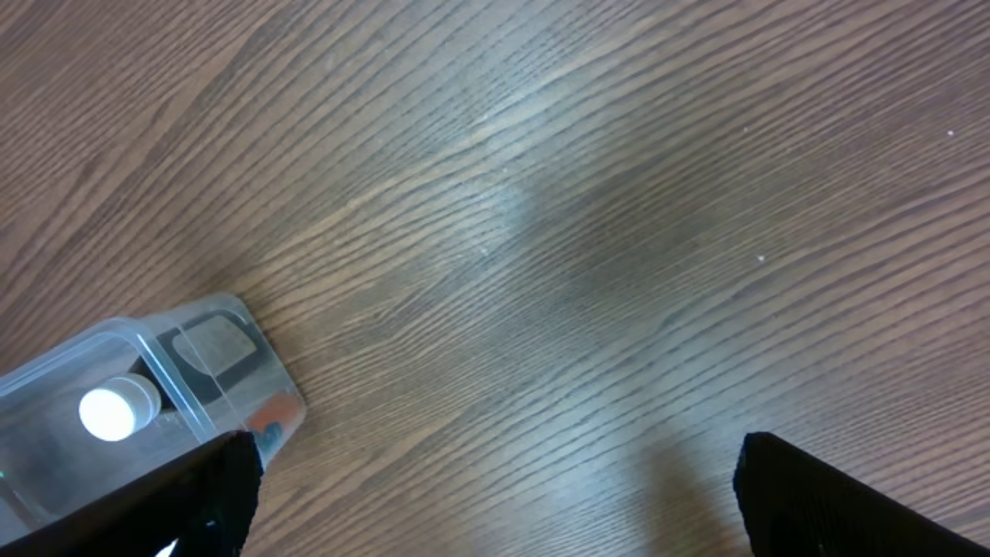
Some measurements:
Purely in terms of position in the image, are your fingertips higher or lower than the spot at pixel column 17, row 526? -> higher
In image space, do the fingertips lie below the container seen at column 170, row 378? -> yes
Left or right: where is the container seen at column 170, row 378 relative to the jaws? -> left
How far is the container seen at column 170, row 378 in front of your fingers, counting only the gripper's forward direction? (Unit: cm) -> 14.7
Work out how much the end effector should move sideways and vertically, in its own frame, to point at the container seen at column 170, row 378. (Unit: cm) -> left 17.2, then down 8.9
